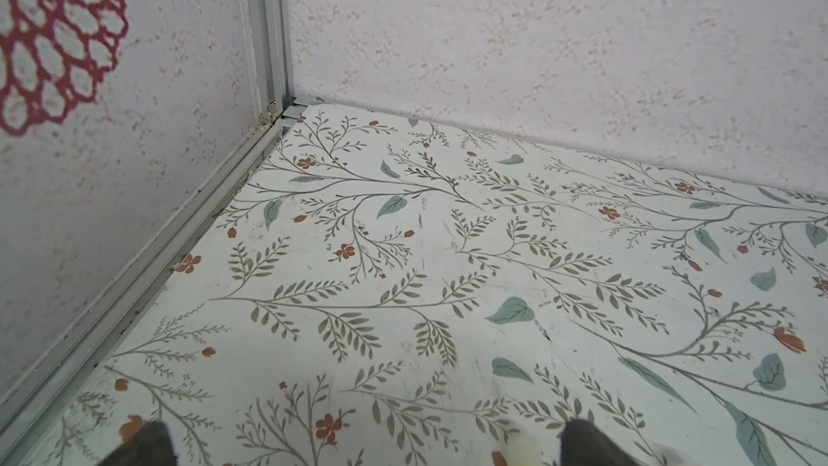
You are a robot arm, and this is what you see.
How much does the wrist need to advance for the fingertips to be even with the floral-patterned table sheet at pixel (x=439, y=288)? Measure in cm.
16
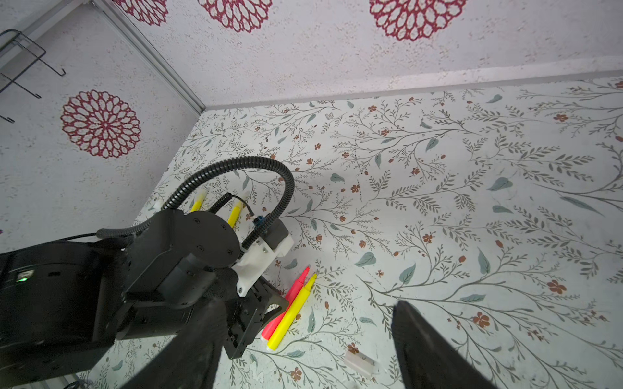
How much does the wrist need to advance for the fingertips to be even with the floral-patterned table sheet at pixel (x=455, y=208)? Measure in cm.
22
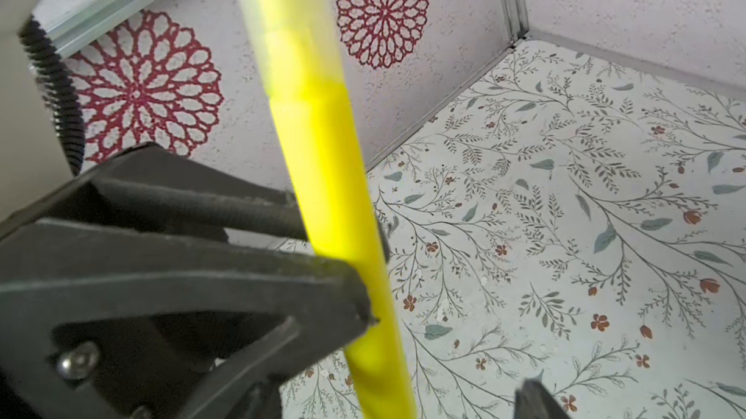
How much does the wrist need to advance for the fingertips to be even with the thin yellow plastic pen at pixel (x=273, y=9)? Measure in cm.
1
